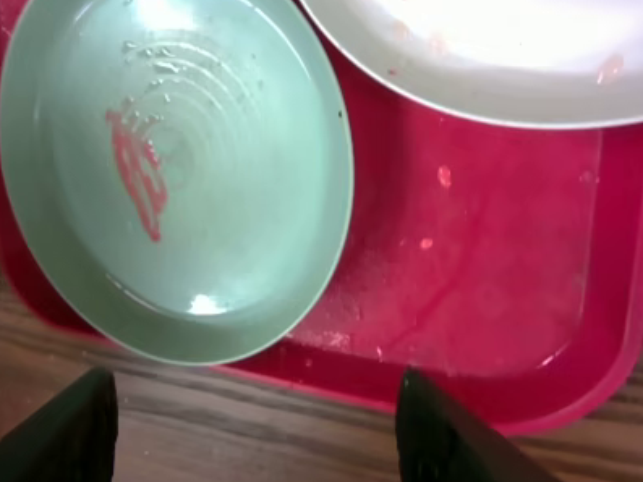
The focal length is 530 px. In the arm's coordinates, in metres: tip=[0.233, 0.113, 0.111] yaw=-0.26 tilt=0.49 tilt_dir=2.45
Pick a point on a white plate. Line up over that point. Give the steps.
White plate: pixel (520, 8)
Where the gripper would land: (396, 227)
Error right in the picture ≈ 0.034 m
Error up in the picture ≈ 0.077 m
Picture right, in the arm's axes = (cos(yaw), sin(yaw)) = (cos(-0.26), sin(-0.26)) = (0.966, -0.257)
Picture up, in the arm's axes = (-sin(yaw), cos(yaw)) = (0.257, 0.966)
Move = error right · picture right + error up · picture up = 0.034 · (0.966, -0.257) + 0.077 · (0.257, 0.966) = (0.053, 0.066) m
Target = tip + move = (0.233, 0.113) + (0.053, 0.066) = (0.286, 0.179) m
Length of the move = √(0.053² + 0.066²) = 0.085 m
Lined up already (within 0.02 m)? 0.085 ≥ 0.02, so no
